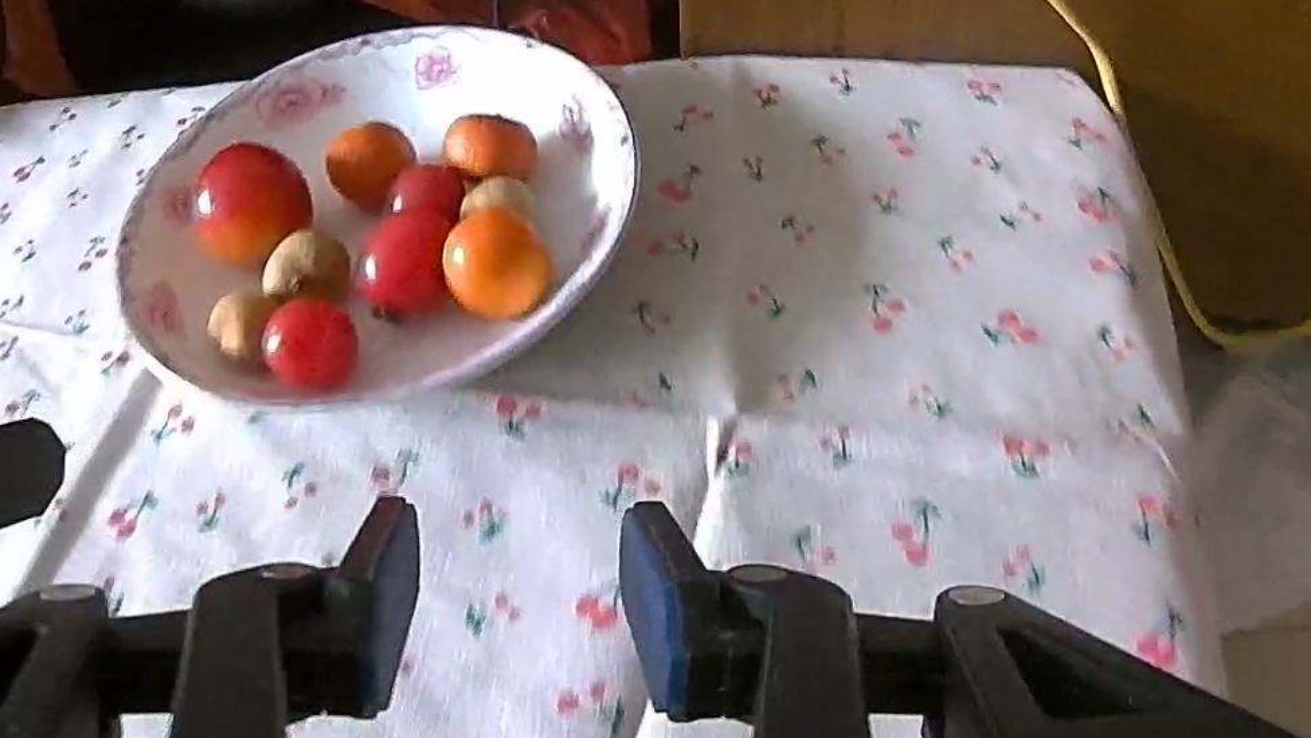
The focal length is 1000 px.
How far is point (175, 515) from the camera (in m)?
0.290
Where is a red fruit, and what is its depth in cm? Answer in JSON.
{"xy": [308, 344], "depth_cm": 28.2}
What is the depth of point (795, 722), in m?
0.070
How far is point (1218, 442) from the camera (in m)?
0.506
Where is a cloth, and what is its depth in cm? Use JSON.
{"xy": [876, 332], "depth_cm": 28.9}
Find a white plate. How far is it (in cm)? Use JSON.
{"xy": [421, 77], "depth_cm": 37.9}
